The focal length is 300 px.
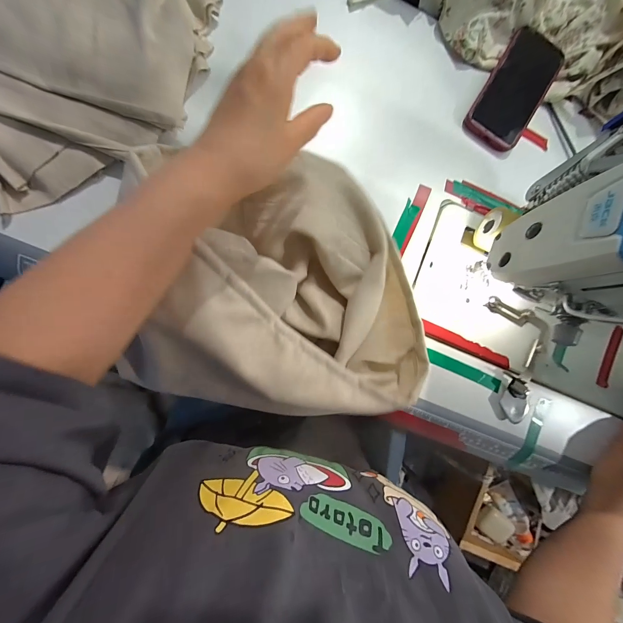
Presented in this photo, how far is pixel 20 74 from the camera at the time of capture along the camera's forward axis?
0.990 feet

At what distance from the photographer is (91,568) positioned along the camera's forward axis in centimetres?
14.6

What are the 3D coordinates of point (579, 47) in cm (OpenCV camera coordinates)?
(36.3, -35.8, 40.7)

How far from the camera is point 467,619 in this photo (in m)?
0.188

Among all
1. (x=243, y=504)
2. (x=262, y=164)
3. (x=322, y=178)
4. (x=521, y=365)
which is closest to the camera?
(x=243, y=504)

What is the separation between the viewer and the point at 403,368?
349 millimetres

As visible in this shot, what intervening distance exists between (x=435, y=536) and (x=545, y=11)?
0.633m

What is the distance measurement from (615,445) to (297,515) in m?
0.450

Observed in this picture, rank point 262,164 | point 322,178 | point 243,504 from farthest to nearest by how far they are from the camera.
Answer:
point 322,178 > point 262,164 > point 243,504

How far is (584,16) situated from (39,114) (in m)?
0.666

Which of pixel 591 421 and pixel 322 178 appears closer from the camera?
pixel 322 178

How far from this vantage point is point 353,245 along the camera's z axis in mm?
328

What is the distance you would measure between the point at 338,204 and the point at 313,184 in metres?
0.032

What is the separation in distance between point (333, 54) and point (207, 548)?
1.115 ft

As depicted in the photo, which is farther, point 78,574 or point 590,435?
point 590,435

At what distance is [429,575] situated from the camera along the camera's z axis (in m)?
0.202

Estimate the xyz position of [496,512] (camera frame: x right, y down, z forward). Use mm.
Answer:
(426, 462, 691)

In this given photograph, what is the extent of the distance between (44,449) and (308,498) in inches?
6.25

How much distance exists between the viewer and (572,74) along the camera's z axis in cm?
40.5

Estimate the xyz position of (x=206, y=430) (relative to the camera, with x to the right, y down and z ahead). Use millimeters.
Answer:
(-146, 165, 417)

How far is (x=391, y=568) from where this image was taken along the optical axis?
19.9 centimetres

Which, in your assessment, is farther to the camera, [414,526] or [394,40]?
[394,40]

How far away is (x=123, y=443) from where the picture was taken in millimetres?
517
